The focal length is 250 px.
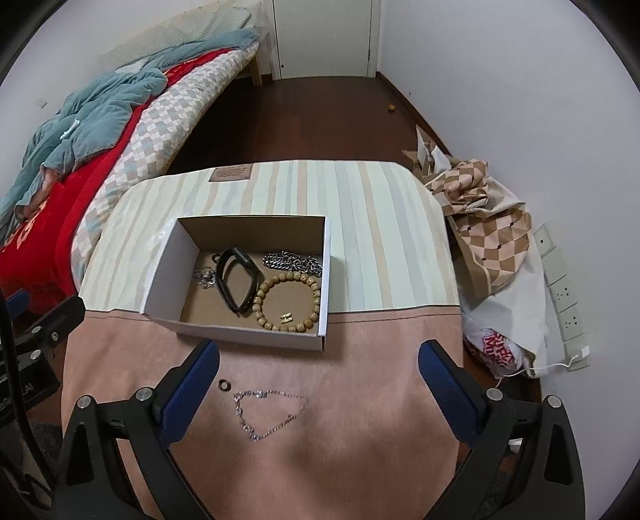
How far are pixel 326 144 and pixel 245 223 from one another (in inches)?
42.99

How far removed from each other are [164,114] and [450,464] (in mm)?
998

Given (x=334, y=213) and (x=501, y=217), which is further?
(x=501, y=217)

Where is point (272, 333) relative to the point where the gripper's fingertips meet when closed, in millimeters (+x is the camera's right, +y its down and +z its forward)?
(-37, 12, 60)

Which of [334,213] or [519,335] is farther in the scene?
[519,335]

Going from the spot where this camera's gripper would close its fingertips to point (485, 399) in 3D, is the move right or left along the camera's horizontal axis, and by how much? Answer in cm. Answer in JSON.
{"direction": "right", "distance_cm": 5.5}

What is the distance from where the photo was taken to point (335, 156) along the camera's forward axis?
43.61 inches

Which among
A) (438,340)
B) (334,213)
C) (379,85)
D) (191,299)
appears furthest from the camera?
(379,85)

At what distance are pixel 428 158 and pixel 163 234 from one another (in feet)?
2.727

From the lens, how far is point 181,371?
7.6 centimetres

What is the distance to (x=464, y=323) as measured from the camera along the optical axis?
2.060ft

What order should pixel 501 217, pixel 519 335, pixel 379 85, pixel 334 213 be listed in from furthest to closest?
pixel 379 85, pixel 501 217, pixel 519 335, pixel 334 213

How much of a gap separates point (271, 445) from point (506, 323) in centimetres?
63.0

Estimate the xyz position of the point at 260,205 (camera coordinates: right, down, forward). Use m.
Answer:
(-0.084, -0.097, 0.347)

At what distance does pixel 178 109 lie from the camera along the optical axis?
56.7 cm

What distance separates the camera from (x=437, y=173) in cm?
74.6

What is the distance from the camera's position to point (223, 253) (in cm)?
27.8

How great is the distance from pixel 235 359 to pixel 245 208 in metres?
0.214

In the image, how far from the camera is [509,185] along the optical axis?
64.4 centimetres

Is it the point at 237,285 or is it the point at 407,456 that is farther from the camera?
the point at 237,285

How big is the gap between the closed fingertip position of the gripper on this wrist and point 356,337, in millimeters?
138

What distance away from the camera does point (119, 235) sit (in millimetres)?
334

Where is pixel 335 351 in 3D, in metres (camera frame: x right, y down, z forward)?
(0.019, 0.083, 0.250)

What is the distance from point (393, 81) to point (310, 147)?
1.135 m

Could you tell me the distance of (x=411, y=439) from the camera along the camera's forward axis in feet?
0.656

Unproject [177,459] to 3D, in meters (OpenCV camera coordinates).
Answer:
(-0.160, 0.214, 0.185)

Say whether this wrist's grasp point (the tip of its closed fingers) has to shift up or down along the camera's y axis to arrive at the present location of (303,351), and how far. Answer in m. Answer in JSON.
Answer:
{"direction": "down", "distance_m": 0.048}
